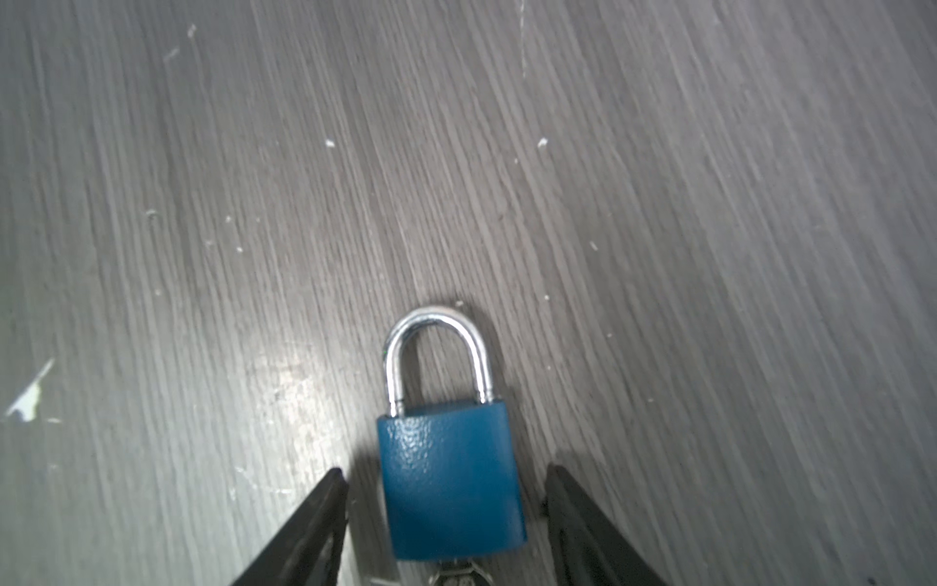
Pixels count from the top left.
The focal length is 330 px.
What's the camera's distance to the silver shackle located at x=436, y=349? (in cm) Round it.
Roughly 10 centimetres

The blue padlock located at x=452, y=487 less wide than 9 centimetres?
Yes

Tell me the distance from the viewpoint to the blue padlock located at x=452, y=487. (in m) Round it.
Roughly 0.09 metres

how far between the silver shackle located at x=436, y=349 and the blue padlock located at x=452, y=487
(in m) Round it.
Roughly 0.04 metres

